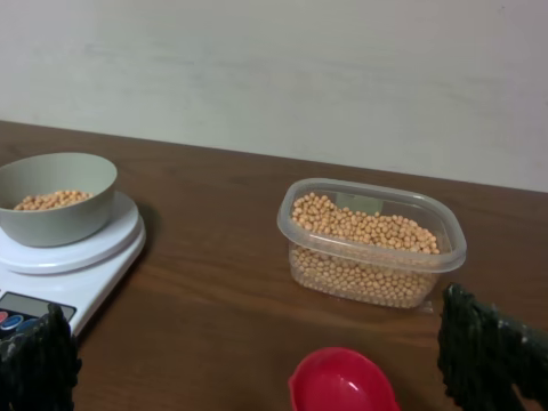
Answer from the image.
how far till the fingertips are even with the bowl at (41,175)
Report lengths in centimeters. 29.0 cm
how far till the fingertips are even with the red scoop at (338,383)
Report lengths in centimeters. 10.9 cm
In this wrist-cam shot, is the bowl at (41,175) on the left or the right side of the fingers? left
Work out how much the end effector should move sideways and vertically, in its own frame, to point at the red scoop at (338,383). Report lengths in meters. right: 0.064 m; down: 0.147 m
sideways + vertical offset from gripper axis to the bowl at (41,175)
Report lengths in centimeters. left: 21.5 cm; down: 6.2 cm
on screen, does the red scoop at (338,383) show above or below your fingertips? below
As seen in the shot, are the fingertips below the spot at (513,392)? no
